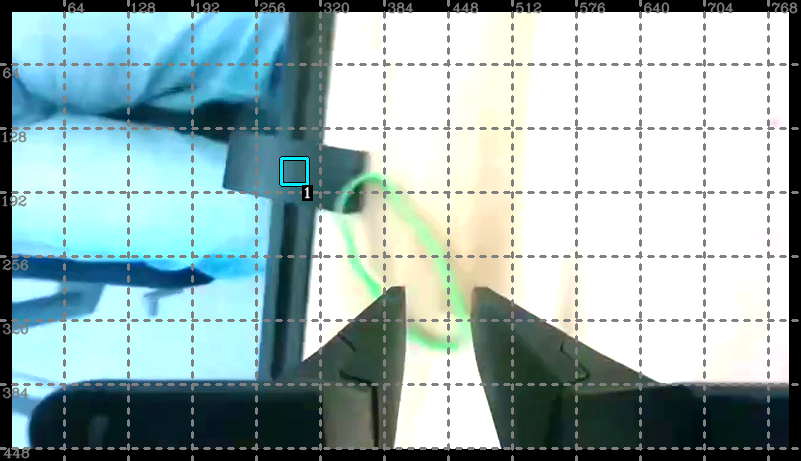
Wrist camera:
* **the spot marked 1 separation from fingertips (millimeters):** 87
